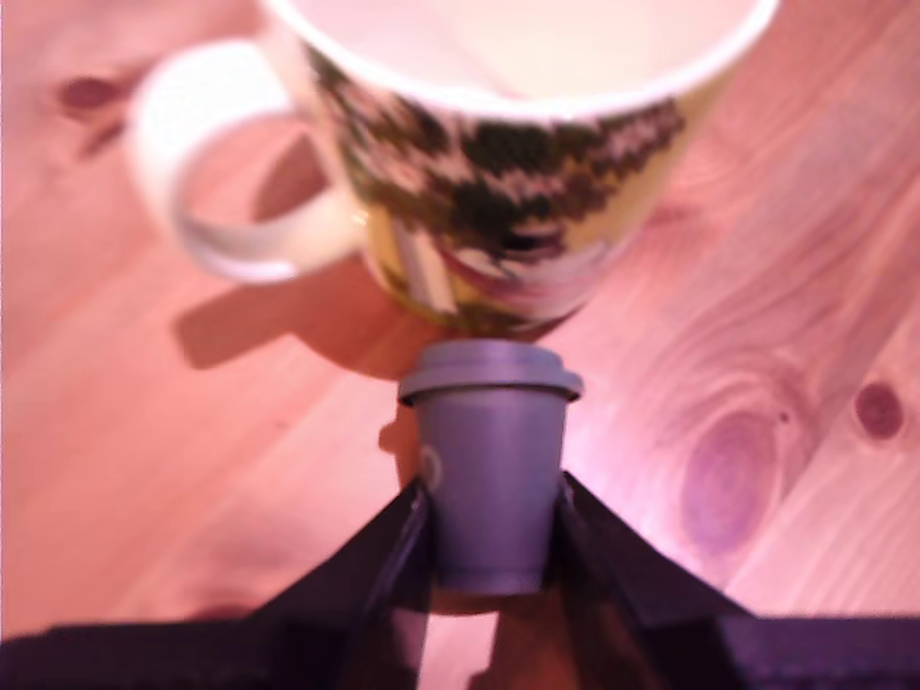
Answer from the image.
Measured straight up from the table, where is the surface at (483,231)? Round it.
Its height is 5 cm.
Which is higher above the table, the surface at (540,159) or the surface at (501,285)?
It's the surface at (540,159).
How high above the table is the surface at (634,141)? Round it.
Its height is 7 cm.
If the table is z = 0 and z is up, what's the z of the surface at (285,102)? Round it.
It's 7 cm up.
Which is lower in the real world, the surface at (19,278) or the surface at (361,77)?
It's the surface at (19,278).
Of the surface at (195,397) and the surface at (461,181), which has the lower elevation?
It's the surface at (195,397).
